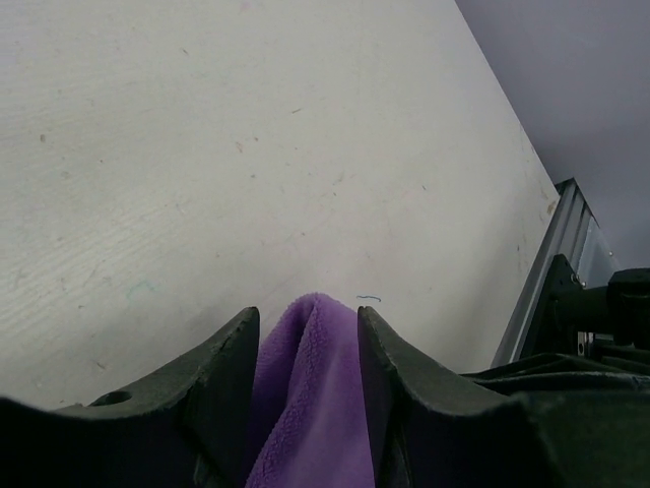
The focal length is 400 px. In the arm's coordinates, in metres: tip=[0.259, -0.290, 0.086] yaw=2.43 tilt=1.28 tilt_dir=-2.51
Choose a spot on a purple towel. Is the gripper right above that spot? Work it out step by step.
Purple towel: pixel (308, 429)
Going straight down, the gripper lands at: (224, 336)
Offset right in the image ≈ 0.029 m
Offset up in the image ≈ -0.044 m
Image right, in the arm's axes = (cos(yaw), sin(yaw)) = (cos(2.43), sin(2.43)) = (-0.757, 0.653)
Image up, in the arm's axes = (-sin(yaw), cos(yaw)) = (-0.653, -0.757)
Move = offset right * image right + offset up * image up = 0.029 * (-0.757, 0.653) + (-0.044) * (-0.653, -0.757) = (0.007, 0.052) m
Goal = tip + move = (0.259, -0.290) + (0.007, 0.052) = (0.266, -0.238) m
Length of the move = sqrt(0.007^2 + 0.052^2) = 0.052 m
Lined up (within 0.02 m)? 0.052 >= 0.02, so no
